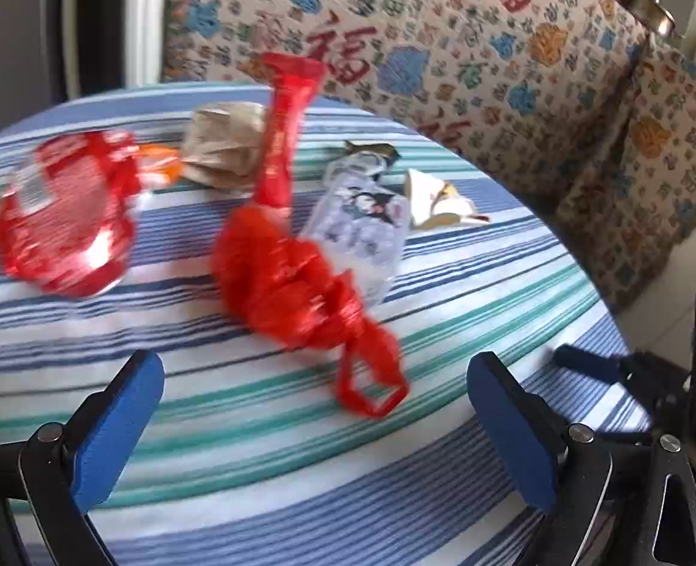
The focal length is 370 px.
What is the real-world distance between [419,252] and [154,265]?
0.19m

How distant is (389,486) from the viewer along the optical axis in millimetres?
159

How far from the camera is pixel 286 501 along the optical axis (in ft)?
0.47

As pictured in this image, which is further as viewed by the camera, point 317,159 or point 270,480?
point 317,159

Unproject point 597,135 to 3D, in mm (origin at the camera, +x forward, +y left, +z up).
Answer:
(683, -608, 329)

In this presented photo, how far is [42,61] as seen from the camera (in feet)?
1.25

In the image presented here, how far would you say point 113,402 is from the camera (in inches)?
2.99

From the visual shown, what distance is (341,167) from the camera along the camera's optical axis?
0.27m

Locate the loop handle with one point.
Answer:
[371, 380]

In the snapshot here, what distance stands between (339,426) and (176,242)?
0.482 feet

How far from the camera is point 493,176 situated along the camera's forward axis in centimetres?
76.7

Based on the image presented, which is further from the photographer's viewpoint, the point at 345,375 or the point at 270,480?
the point at 345,375

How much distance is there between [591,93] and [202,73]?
80.0cm

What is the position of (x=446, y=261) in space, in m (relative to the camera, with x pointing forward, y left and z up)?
(0.279, -0.077, 0.016)

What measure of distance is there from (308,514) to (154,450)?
73 mm

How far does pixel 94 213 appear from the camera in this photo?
0.510ft

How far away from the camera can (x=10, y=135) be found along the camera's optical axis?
0.22 meters

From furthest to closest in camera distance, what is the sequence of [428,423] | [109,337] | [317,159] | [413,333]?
[317,159], [413,333], [428,423], [109,337]
